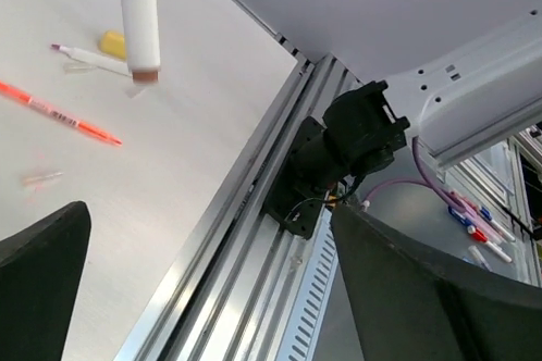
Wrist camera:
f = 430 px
**Question:** Tap the orange-red pen @ <4, 88> on its left side, camera view. Does the orange-red pen @ <4, 88> end up farther or closer, relative to the yellow cap @ <111, 44>?
1: farther 2: closer
**Answer:** 2

**Question:** If a marble started at the orange-red pen @ <4, 88> and rolled straight toward the right edge of the photo, would it cross the photo's centre line?
1: no 2: yes
**Answer:** 2

**Question:** To keep the yellow cap @ <111, 44> in view, which half of the photo should you cover, the left or right?
1: right 2: left
**Answer:** 1

